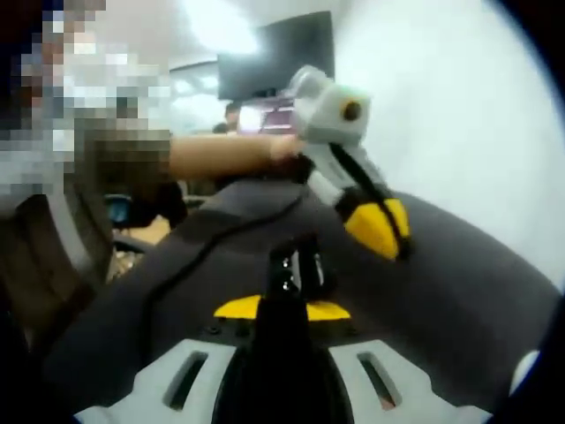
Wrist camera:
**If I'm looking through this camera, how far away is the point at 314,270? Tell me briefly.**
From the lens, the point at 314,270 is about 10.5 cm away.

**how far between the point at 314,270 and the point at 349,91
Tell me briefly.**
The 3D distance between the point at 314,270 and the point at 349,91 comes to 15.9 cm.

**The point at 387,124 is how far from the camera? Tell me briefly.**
Measured from the camera, the point at 387,124 is 80.9 cm away.

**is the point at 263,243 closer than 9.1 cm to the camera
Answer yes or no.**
No

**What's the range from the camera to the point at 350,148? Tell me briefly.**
The range from the camera to the point at 350,148 is 19.4 cm.

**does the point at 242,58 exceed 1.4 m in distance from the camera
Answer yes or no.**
No

